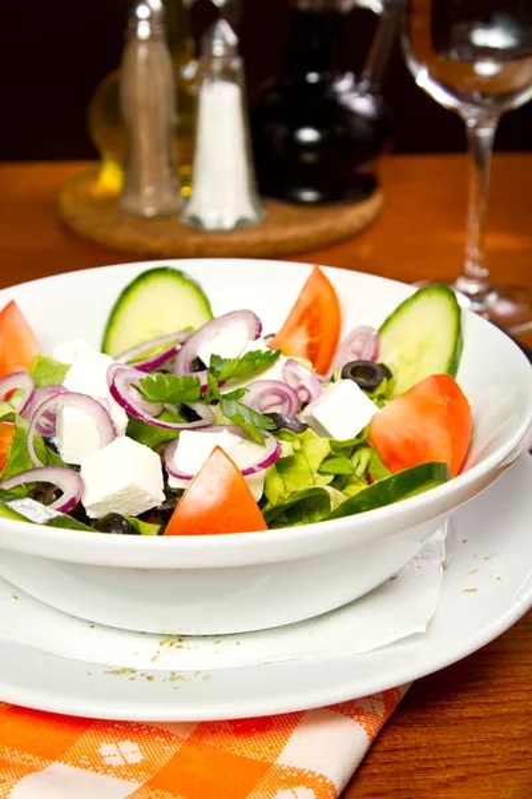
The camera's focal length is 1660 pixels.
Query: Planning a pinch grasp on the feta cheese cube near x=202, y=450: how wide is it (meters)? Just the number.
Result: 0.023
Query: Does the black olive near x=366, y=373 or the salt shaker near x=222, y=141 sit farther from the camera?
Result: salt shaker
Query: Along its longest axis, how long is the black olive near x=366, y=373 (meters)? Just the number.
Result: 0.018
Query: Determine the length of the red onion ring near x=245, y=472. Measure in meters. Just the number.
Result: 0.040
Query: What is the true length of the cucumber slice near x=394, y=489, not its size in pixels (meters)? Just the number.
Result: 0.041
